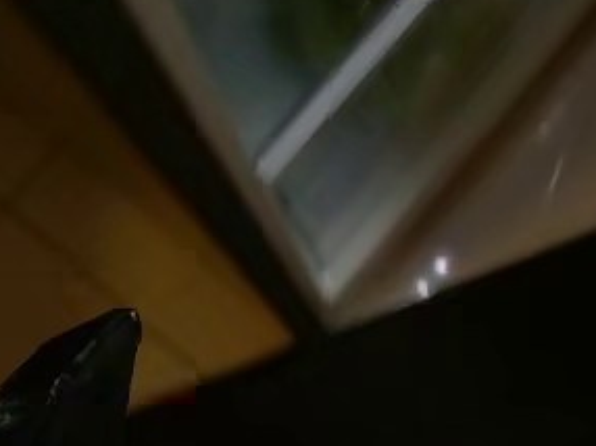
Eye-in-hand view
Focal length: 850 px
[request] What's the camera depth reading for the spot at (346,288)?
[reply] The camera is 0.745 metres from the spot at (346,288).
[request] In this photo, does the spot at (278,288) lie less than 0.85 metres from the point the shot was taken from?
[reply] yes
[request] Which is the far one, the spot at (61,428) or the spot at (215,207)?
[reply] Probably the spot at (215,207).
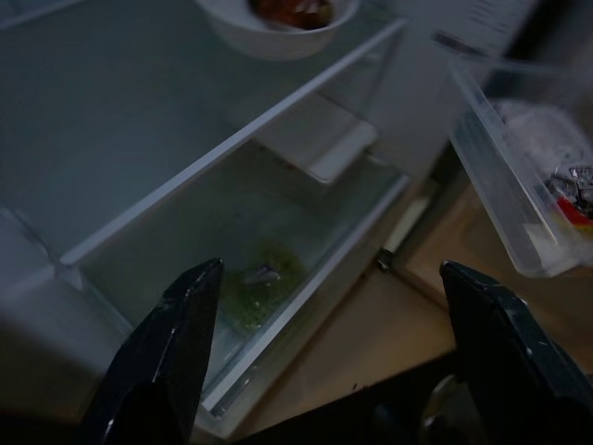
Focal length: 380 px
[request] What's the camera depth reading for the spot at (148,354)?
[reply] The camera is 0.070 metres from the spot at (148,354).
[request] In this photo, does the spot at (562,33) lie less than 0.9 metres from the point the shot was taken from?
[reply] yes
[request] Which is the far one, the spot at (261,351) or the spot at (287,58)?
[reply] Probably the spot at (261,351).
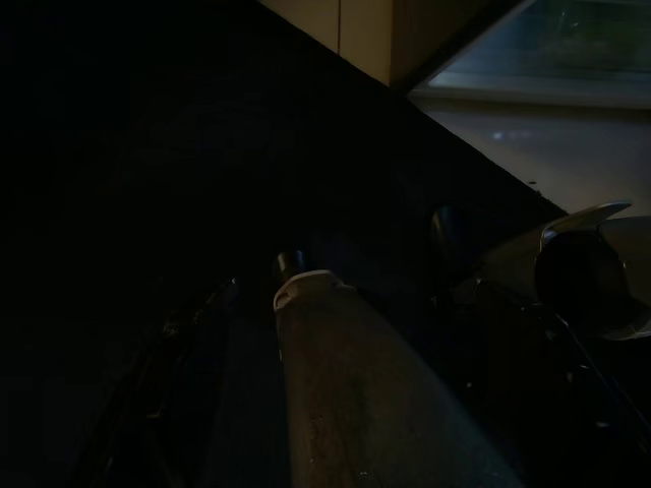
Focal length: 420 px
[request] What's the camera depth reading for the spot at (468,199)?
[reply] The camera is 0.677 metres from the spot at (468,199).
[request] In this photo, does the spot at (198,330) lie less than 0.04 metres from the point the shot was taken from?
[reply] no
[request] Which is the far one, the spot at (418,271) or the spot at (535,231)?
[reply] Probably the spot at (418,271).
